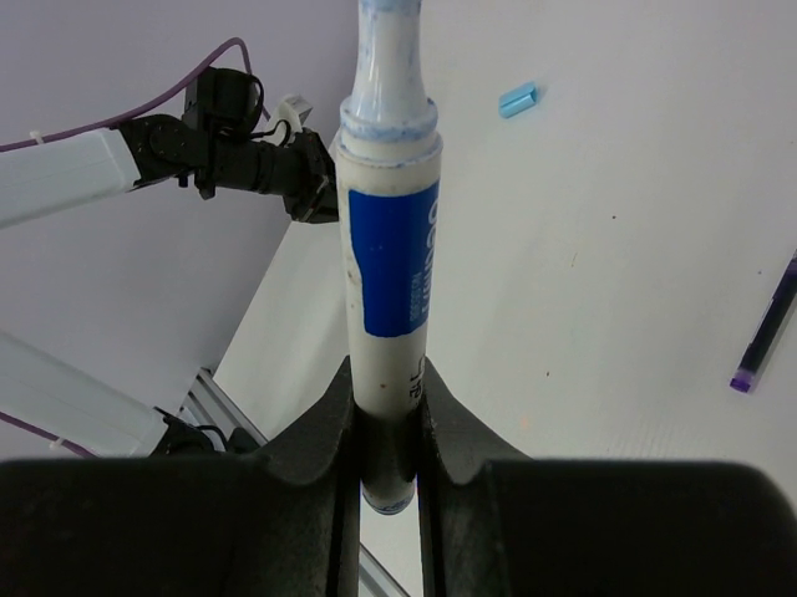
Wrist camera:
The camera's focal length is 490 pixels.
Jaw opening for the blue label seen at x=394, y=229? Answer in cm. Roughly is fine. The real-world width of the blue label seen at x=394, y=229 is close to 1 cm.
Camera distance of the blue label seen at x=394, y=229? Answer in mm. In this image, the depth of the blue label seen at x=394, y=229 is roughly 67 mm.
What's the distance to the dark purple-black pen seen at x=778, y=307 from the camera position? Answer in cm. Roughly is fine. Seen from the camera, the dark purple-black pen seen at x=778, y=307 lies at a depth of 28 cm.
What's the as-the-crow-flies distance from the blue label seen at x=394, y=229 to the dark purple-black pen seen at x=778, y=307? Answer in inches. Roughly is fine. Between the blue label seen at x=394, y=229 and the dark purple-black pen seen at x=778, y=307, the distance is 12 in.
